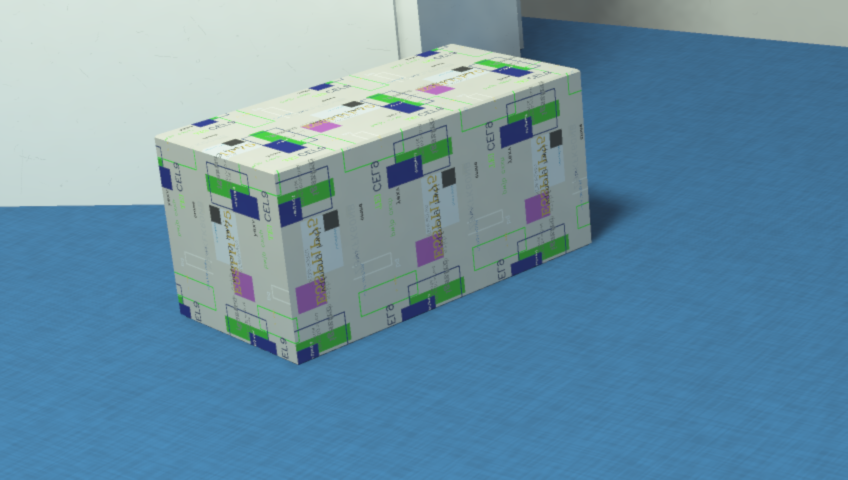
The distance from the camera to the box at (374,197) is 61.8 cm.
From where the picture was taken, pixel (830,434) is about 53.5 cm away.
distance from pixel (535,190) to the box at (374,197) is roughly 7.3 cm
